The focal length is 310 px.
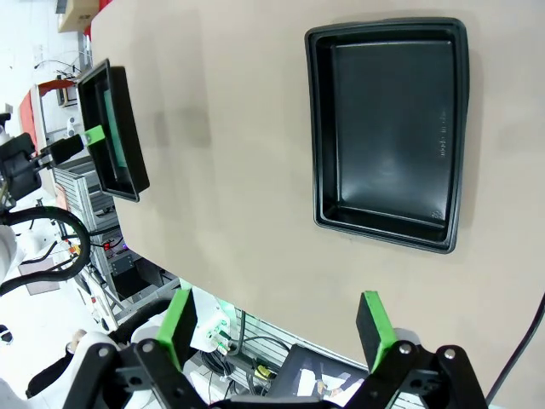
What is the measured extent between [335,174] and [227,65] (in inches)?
7.53

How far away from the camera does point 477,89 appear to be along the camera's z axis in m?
0.196

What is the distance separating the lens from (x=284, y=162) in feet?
1.132

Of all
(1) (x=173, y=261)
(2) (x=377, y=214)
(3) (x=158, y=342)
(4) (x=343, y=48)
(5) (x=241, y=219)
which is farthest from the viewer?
(1) (x=173, y=261)

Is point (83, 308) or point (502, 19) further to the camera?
point (83, 308)

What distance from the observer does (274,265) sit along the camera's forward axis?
414 mm

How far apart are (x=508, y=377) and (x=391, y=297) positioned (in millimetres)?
191

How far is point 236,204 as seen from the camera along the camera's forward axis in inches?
16.58

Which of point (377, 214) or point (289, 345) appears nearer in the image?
point (377, 214)

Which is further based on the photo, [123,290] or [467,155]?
[123,290]

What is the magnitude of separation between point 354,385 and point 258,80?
584 millimetres

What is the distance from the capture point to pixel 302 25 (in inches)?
10.64

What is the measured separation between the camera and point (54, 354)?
2.317 metres

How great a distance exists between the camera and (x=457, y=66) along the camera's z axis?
0.179 m

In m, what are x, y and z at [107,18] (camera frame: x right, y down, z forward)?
(-0.349, -0.411, 0.486)

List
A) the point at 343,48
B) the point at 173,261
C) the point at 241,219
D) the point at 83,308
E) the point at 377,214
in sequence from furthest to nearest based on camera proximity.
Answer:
the point at 83,308, the point at 173,261, the point at 241,219, the point at 377,214, the point at 343,48

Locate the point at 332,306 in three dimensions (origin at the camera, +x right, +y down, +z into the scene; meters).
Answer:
(0.077, 0.120, 0.374)

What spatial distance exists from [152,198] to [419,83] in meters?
0.504

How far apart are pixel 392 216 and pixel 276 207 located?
14.7 cm

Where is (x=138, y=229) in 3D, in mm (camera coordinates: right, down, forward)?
(-311, 40, 661)

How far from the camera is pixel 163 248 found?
23.78 inches

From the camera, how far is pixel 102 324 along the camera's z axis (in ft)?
6.274

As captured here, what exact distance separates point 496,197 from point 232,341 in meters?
0.730
